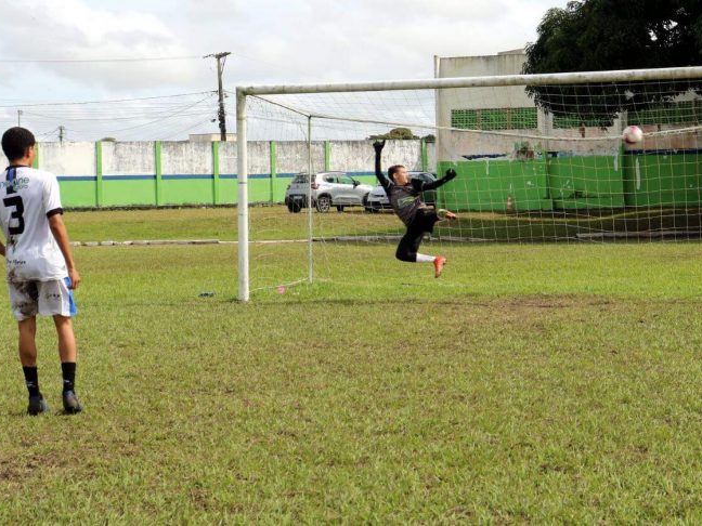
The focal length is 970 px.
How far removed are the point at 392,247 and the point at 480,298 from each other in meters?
11.2

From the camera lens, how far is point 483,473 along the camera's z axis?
495 cm

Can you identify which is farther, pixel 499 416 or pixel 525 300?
pixel 525 300

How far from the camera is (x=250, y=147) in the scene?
55578 millimetres

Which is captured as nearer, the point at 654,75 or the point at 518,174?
the point at 654,75

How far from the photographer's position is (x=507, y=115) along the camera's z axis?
32.4 m

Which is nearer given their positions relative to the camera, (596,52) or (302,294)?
(302,294)

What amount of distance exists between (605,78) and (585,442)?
303 inches

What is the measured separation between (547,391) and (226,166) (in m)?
50.6

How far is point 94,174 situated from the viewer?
54420 mm

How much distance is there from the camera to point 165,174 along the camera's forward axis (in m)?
55.5

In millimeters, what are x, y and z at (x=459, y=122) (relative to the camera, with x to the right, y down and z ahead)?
(3979, -5129, 35468)

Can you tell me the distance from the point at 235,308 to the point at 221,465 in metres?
6.95

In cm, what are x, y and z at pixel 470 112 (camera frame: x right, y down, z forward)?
(431, -544, 3494)

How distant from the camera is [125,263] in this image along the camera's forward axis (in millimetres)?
20370

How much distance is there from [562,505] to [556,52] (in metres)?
24.5

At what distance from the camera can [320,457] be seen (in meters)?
5.33

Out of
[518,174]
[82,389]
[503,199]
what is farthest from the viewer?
[518,174]

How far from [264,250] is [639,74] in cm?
1317

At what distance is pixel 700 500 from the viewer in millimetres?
4473

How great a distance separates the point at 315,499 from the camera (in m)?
4.63

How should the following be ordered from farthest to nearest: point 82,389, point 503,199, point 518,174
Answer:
point 518,174, point 503,199, point 82,389

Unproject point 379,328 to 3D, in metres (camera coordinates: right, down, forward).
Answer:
(0.30, 0.68, 10.08)
